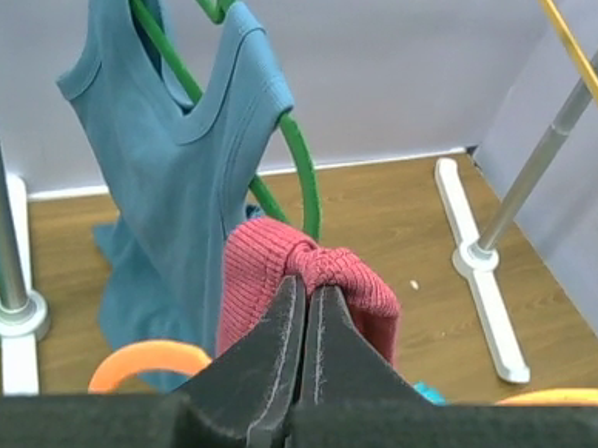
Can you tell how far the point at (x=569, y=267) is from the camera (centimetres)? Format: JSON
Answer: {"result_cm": 87.4}
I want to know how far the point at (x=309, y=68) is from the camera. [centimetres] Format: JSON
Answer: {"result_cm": 75.5}
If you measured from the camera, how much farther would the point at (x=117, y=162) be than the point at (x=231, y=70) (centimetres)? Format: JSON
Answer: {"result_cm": 20.7}
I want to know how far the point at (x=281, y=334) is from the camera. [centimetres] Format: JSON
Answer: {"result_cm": 10.5}
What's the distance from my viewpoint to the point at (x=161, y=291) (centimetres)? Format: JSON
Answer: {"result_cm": 66.9}
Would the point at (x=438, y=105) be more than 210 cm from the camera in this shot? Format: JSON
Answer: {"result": false}
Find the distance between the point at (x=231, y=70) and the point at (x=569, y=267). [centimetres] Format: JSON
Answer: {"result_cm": 71.3}
